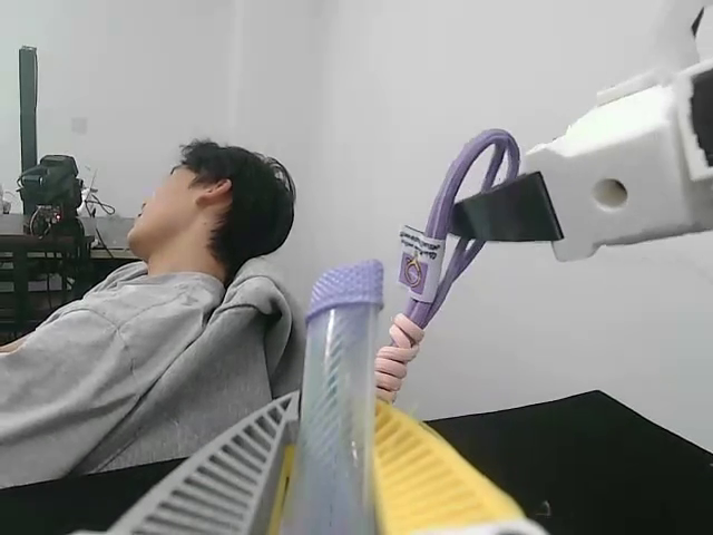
I need to know if pixel (549,126) is closer than 20 inches to the camera. Answer: no
Pixel (458,375) vs pixel (232,472): is the first one farther from the camera? Answer: yes
Give me the range from the camera to pixel (680,262). Report lengths in inches. Roughly is fine. Write numbers in words. Answer: twenty-eight inches
Please determine how far apart pixel (496,275) and pixel (232,472) are. Report lengths in inches. Roughly is fine. Write numbers in words. Answer: thirty-eight inches
Which object, pixel (496,275) or pixel (602,495), has more distance to the camera? Answer: pixel (496,275)
